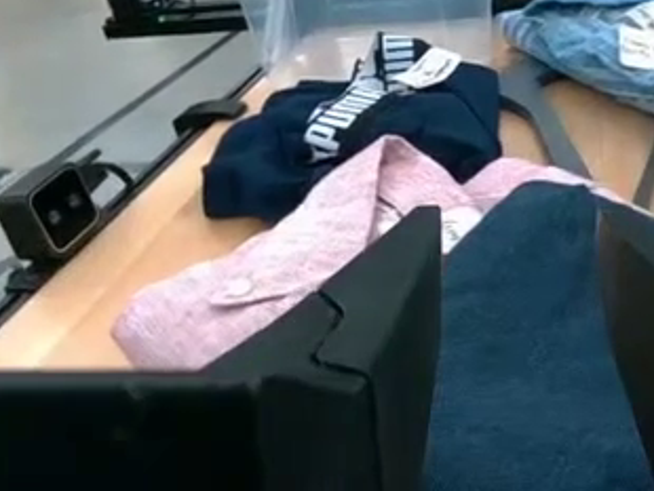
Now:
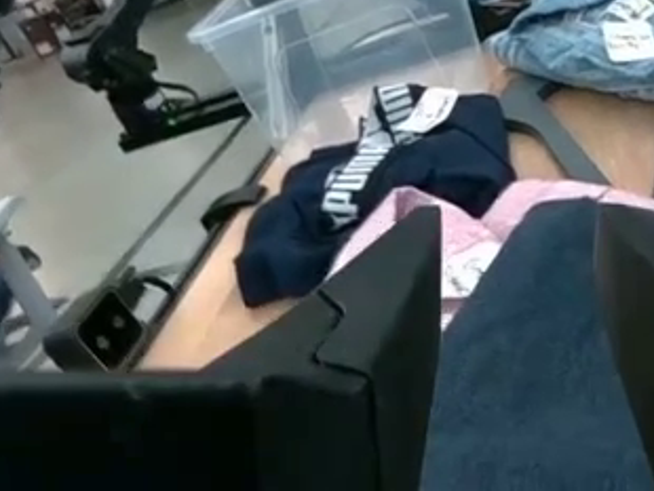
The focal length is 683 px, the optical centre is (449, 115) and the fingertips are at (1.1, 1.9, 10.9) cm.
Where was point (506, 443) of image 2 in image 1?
[464, 401]
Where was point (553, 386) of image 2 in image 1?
[519, 356]
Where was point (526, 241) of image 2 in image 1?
[510, 215]
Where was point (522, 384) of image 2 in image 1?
[488, 348]
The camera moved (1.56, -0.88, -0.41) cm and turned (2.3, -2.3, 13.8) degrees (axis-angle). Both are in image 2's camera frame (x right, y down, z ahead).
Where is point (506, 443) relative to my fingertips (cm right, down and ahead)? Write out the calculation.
Match in image 1: (464, 401)
Lens distortion: small
Corrected for the turn = (464, 401) rotated by (-2.3, 2.3, -13.8) degrees = (564, 419)
Parallax in x = 564 - 506 = 58 px
Pixels from centre = 564 - 449 = 115 px
Depth = (focal length * move right - pixels from centre * move ahead) / parallax = (683 * 1.56 - 115 * (-0.41)) / 58 = (1065.48 - (-47.15)) / 58 = 1112.63 / 58 = 19.2 cm
Right of the camera = (x - centre x) * depth / focal length = (506 - 449) * 19.2 / 683 = 1.6 cm
Down from the camera = (y - centre y) * depth / focal length = (443 - 115) * 19.2 / 683 = 9.2 cm
From the fingertips = (right, down, depth) - fingertips = (1.6, 9.2, 19.2) - (1.1, 1.9, 10.9) = (0.5, 7.3, 8.3) cm
Between the fingers? no
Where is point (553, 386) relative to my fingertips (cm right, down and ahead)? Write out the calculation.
Match in image 1: (519, 356)
Lens distortion: small
Corrected for the turn = (519, 356) rotated by (-2.3, 2.3, -13.8) degrees = (608, 361)
Parallax in x = 608 - 553 = 55 px
Pixels from centre = 608 - 449 = 159 px
Depth = (focal length * move right - pixels from centre * move ahead) / parallax = (683 * 1.56 - 159 * (-0.41)) / 55 = (1065.48 - (-65.19)) / 55 = 1130.67 / 55 = 20.6 cm
Right of the camera = (x - centre x) * depth / focal length = (553 - 449) * 20.6 / 683 = 3.1 cm
Down from the camera = (y - centre y) * depth / focal length = (386 - 115) * 20.6 / 683 = 8.2 cm
From the fingertips = (right, down, depth) - fingertips = (3.1, 8.2, 20.6) - (1.1, 1.9, 10.9) = (2.0, 6.3, 9.7) cm
Between the fingers? no
